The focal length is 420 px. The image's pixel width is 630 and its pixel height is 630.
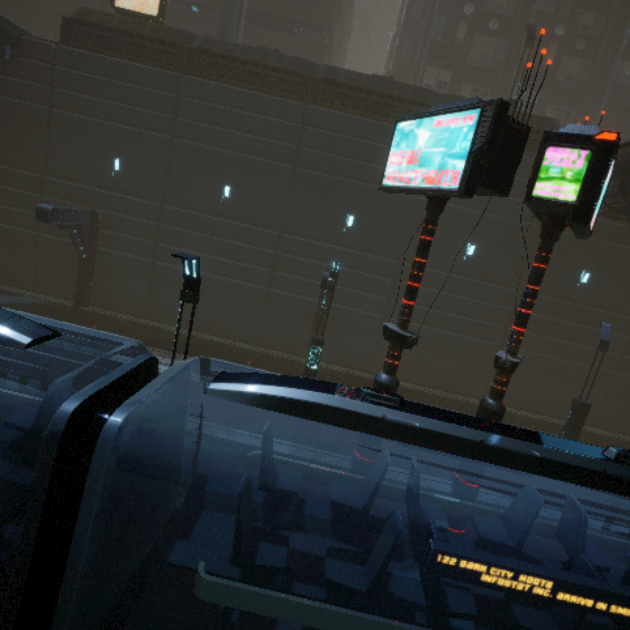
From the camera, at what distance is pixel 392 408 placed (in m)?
4.39

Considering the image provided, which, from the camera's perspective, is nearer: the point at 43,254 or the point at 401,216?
the point at 401,216

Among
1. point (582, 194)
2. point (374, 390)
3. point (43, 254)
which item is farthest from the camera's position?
point (43, 254)

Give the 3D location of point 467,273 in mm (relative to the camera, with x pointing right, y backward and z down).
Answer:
(7528, -20321, -2029)

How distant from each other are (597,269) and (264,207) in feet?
54.0

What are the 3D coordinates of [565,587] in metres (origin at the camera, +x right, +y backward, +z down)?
(2.14, -3.52, 2.32)

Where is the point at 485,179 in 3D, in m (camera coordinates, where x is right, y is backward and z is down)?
(2.96, -7.10, -2.34)

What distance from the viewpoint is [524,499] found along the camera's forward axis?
5346 millimetres

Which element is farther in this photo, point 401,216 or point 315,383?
point 401,216

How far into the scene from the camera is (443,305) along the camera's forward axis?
67.3ft

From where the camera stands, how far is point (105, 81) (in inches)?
777

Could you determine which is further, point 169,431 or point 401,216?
point 401,216

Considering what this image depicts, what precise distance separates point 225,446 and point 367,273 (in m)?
11.4

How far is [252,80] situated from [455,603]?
21.3 m

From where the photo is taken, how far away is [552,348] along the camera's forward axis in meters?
20.5

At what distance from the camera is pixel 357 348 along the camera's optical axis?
70.6 feet

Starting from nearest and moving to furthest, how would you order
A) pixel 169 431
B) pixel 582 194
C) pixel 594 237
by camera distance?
pixel 169 431 → pixel 582 194 → pixel 594 237

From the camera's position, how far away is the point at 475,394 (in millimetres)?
21509

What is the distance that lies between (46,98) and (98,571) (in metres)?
22.9

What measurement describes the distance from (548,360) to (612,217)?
23.7 ft

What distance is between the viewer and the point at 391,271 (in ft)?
66.9

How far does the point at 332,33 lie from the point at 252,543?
34.7 meters

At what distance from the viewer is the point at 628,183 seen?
15.3 m
